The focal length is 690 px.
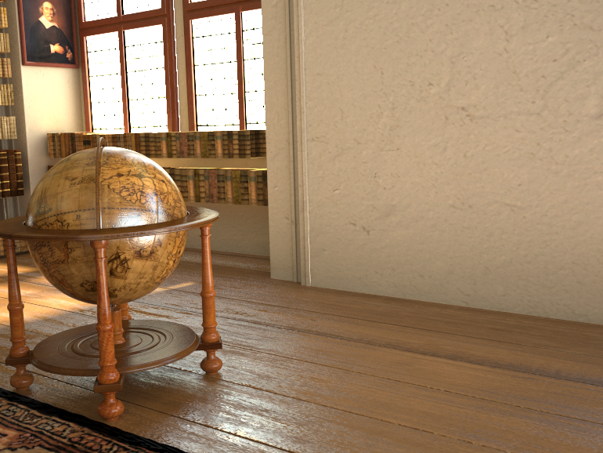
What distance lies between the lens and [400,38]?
5.58 metres

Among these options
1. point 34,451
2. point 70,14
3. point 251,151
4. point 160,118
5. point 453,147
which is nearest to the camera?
point 34,451

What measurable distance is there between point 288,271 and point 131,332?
101 inches

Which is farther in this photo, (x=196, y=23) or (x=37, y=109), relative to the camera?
(x=37, y=109)

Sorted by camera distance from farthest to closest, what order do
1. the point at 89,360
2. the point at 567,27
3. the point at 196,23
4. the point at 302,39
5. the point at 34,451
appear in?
the point at 196,23, the point at 302,39, the point at 567,27, the point at 89,360, the point at 34,451

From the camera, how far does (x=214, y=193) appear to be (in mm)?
7394

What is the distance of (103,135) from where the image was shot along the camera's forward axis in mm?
8260

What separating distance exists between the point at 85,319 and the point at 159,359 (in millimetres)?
1965

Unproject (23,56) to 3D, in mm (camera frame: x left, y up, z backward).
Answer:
(3496, 2129, -8582)

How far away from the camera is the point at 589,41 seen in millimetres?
4810

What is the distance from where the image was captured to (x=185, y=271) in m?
7.19

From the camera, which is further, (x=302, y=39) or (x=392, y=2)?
(x=302, y=39)

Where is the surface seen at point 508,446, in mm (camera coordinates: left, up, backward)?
(-941, -999, -3204)

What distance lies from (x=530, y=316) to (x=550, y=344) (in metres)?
0.67

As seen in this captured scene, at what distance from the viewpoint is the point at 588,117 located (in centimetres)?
488

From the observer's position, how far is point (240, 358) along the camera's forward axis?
4.48m

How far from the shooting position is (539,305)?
5247 mm

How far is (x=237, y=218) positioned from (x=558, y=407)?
5.04 m

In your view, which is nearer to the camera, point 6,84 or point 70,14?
point 6,84

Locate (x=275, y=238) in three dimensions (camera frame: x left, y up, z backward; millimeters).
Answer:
(254, -117, -6685)

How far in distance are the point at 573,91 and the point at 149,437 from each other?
3.64 metres

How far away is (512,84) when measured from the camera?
5.14 metres

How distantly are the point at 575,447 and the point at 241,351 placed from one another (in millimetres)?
2171
